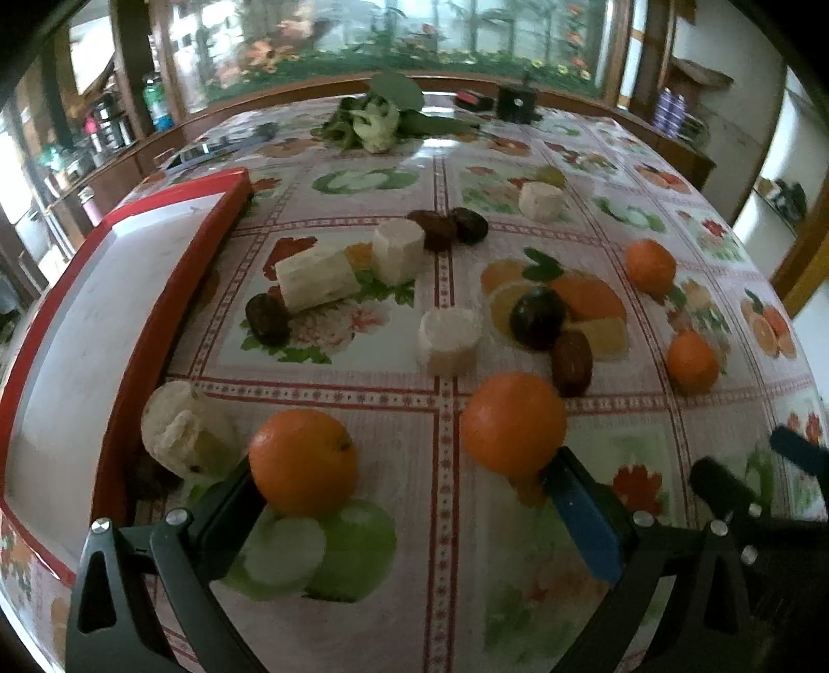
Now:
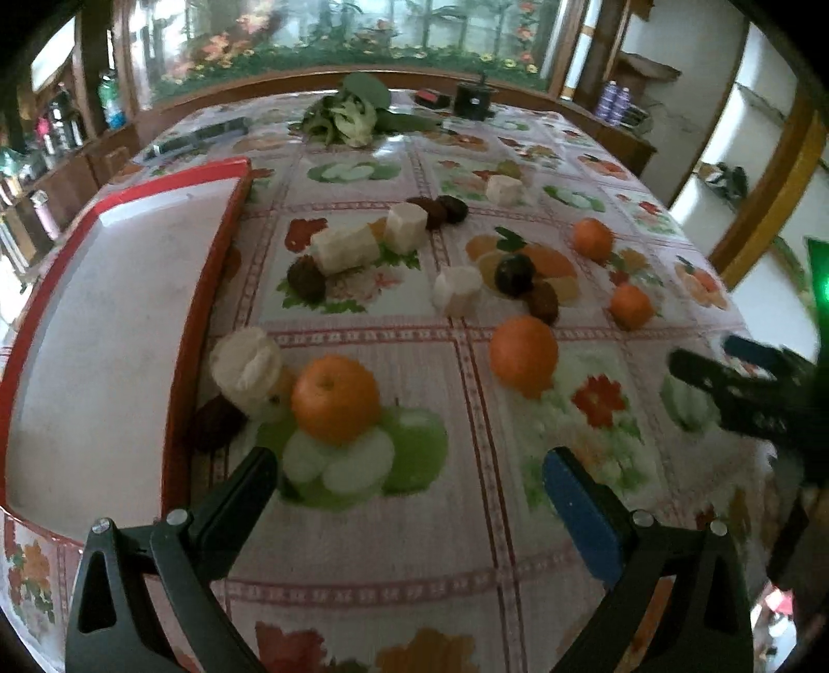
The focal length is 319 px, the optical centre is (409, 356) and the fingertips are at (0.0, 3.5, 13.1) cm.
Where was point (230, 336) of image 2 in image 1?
[166, 385]
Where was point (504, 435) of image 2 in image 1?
[475, 550]
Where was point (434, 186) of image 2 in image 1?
[454, 196]
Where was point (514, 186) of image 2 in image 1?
[554, 196]
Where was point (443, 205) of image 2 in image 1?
[454, 221]
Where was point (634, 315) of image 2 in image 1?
[694, 372]
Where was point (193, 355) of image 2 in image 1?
[143, 391]
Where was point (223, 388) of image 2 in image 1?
[146, 444]
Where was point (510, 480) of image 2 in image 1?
[468, 608]
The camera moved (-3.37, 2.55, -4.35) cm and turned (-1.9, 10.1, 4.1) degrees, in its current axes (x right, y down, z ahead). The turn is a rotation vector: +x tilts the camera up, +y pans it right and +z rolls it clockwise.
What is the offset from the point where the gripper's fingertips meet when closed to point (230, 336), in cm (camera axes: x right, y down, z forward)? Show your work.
In image 1: (166, 385)
Lens distortion: too large to triangulate
Estimated depth ≈ 12.2 cm
Right of the camera ≈ -7.7 cm
Down from the camera ≈ -0.9 cm
From the fingertips = (right, down, depth) - fingertips = (-7.7, -0.9, 12.2) - (0.0, 3.5, 13.1) = (-7.7, -4.4, -0.9) cm
If I closed now, would that point be between the fingertips? no
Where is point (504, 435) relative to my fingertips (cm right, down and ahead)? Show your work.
In image 1: (475, 550)
Lens distortion: too large to triangulate
Estimated depth ≈ 14.1 cm
Right of the camera ≈ 4.4 cm
Down from the camera ≈ 3.7 cm
From the fingertips = (right, down, depth) - fingertips = (4.4, 3.7, 14.1) - (0.0, 3.5, 13.1) = (4.4, 0.2, 1.0) cm
If I closed now, would that point be between the fingertips? maybe
